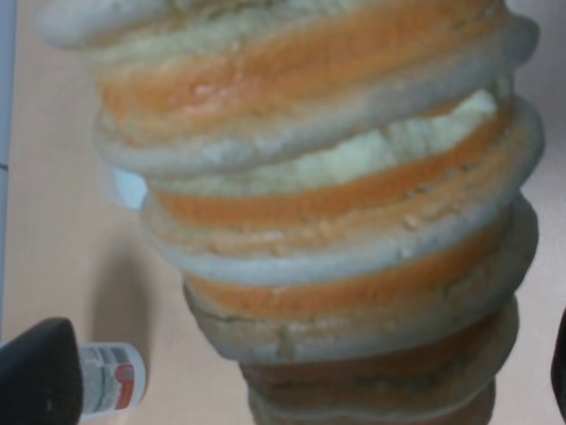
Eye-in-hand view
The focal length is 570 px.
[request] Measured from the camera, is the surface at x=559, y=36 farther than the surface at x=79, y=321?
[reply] No.
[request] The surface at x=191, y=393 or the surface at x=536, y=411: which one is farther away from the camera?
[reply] The surface at x=191, y=393.
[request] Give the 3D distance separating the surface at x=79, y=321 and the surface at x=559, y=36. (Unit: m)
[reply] Roughly 0.402 metres.
